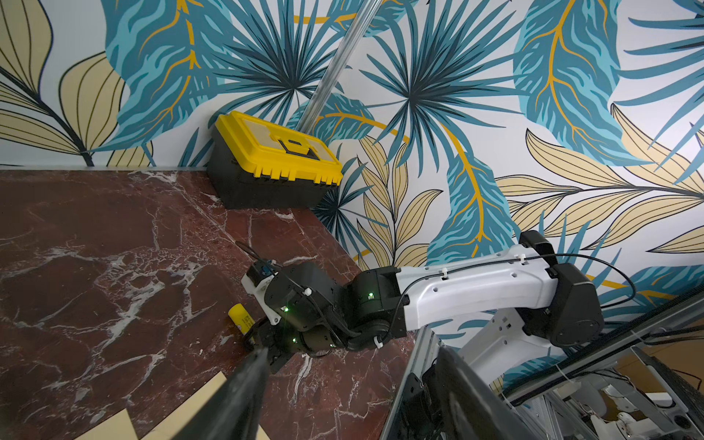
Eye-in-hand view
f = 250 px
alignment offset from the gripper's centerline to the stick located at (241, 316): 196 millimetres to the left and 256 millimetres down.
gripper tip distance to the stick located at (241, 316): 412 millimetres.
